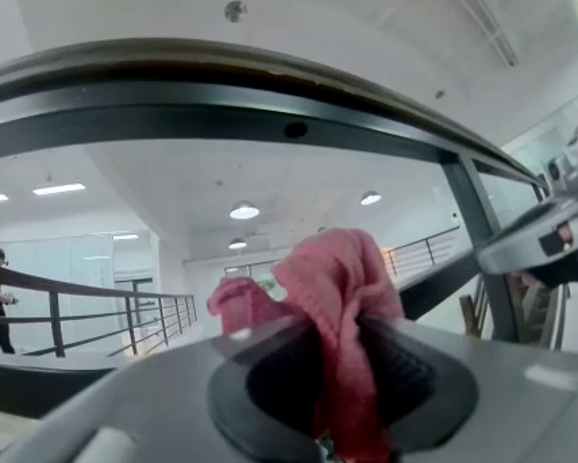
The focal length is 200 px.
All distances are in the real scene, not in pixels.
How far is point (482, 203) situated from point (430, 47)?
3046 mm

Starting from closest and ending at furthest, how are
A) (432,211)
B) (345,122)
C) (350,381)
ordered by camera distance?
1. (350,381)
2. (345,122)
3. (432,211)

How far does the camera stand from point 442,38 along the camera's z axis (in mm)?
1424

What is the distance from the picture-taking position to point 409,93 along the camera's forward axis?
2250mm

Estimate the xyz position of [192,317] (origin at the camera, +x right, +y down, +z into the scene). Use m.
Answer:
(-2.848, 2.503, 5.682)

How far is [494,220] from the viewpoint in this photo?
0.704 ft

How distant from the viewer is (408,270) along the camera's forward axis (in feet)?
16.02

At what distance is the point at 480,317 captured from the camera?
6.394ft

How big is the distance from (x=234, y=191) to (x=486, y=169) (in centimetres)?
411.5

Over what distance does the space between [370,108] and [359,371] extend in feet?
0.73

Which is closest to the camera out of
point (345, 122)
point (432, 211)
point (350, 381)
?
point (350, 381)

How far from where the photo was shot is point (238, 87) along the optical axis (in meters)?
0.13

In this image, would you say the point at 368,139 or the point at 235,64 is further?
the point at 368,139

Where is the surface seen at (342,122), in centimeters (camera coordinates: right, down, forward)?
(4.4, -9.7, 15.9)

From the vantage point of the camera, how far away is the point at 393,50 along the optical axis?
1.69 meters

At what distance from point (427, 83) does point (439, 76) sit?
0.731 ft

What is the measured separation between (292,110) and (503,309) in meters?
0.38

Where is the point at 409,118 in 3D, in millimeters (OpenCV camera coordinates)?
(143, -139, 195)

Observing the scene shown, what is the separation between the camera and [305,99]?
0.483 feet

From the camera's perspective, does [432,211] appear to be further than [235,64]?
Yes

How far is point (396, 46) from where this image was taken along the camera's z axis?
1644mm

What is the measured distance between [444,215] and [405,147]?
209.47 inches

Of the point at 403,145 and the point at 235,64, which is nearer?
the point at 235,64
